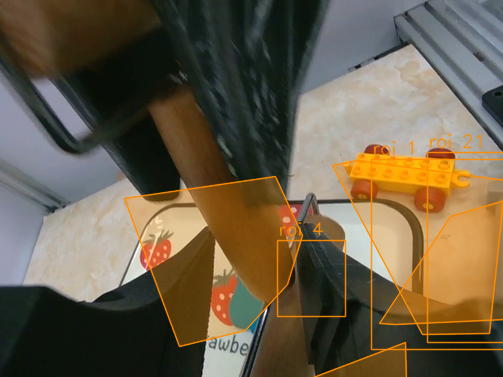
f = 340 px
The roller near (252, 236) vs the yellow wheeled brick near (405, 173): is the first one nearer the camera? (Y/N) Y
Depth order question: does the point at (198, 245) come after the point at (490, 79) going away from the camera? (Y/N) N
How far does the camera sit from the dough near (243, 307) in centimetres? 35.8 cm
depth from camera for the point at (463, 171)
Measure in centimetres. 31.0 cm
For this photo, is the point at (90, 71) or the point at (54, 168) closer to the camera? the point at (90, 71)
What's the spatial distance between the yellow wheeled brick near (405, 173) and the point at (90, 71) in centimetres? 31.4 cm
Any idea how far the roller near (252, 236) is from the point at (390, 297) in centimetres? 4.6 cm
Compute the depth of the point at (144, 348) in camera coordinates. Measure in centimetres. 5.4 cm
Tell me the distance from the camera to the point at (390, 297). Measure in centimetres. 7.1 cm
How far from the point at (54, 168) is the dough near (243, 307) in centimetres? 50.5 cm
